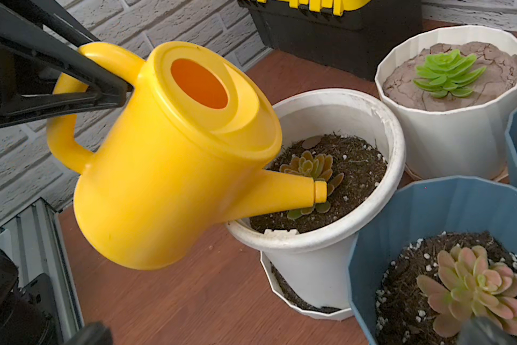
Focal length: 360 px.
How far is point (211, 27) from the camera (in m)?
0.81
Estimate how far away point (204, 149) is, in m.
0.19
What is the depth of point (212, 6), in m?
0.80
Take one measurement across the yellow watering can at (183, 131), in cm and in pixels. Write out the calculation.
Real size ≈ 13.5 cm
Opposite edges: (80, 174), (266, 97)
Apparent size = √((266 − 80)² + (174 − 97)²) = 201 px
